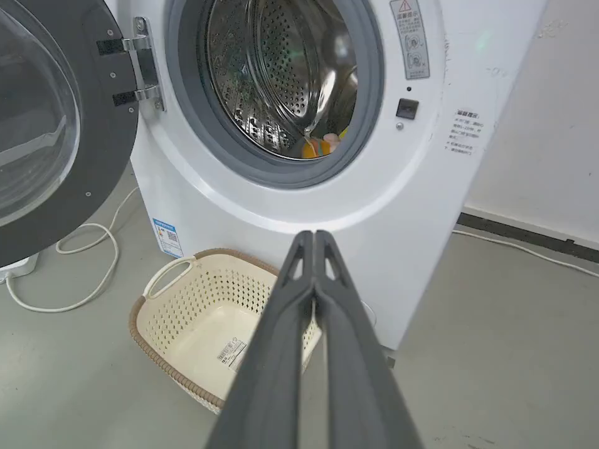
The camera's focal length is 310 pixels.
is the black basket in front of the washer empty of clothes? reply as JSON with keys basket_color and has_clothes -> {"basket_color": "cream with a brown rim, not black", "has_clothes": false}
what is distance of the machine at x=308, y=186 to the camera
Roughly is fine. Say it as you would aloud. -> forty-nine centimetres
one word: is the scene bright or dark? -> Bright
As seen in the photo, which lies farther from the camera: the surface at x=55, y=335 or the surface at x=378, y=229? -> the surface at x=55, y=335
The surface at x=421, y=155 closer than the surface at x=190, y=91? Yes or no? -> yes
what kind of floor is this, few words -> plain grey, smooth floor
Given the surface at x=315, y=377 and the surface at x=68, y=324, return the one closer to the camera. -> the surface at x=315, y=377
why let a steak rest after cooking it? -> Resting helps the meat keep more of its juices when you cut it.
